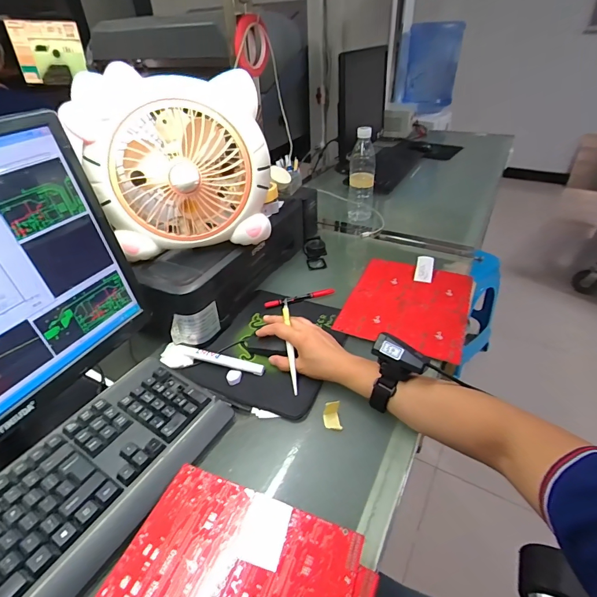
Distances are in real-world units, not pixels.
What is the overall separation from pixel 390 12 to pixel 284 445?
1.84 metres

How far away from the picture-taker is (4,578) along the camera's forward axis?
329mm

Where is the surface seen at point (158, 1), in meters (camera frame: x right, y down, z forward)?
(-0.818, -1.732, 2.136)

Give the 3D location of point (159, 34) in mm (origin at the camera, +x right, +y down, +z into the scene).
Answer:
(-662, -1256, 1743)

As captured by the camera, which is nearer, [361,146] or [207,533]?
[207,533]

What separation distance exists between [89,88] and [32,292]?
0.26 metres

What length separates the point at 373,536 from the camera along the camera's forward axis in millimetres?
383

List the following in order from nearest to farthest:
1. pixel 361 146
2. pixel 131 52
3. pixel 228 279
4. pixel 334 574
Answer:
pixel 334 574
pixel 228 279
pixel 361 146
pixel 131 52

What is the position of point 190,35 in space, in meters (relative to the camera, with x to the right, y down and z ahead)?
(-0.513, -1.250, 1.741)

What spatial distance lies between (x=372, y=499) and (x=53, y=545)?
32.3 cm

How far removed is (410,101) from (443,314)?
164.4cm

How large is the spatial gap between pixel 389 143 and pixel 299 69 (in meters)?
0.65

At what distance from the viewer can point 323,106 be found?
1755mm

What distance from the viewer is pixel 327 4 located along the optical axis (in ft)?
4.97

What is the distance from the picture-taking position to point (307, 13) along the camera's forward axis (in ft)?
5.22

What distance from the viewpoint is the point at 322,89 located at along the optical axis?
1.72 m

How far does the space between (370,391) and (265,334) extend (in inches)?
6.92

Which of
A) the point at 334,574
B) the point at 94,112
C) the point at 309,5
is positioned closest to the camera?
the point at 334,574

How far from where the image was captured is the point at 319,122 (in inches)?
71.29

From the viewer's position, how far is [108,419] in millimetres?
455

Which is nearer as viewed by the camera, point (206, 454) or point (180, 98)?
point (206, 454)

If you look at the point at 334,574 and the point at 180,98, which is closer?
the point at 334,574

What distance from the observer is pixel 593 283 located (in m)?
2.11
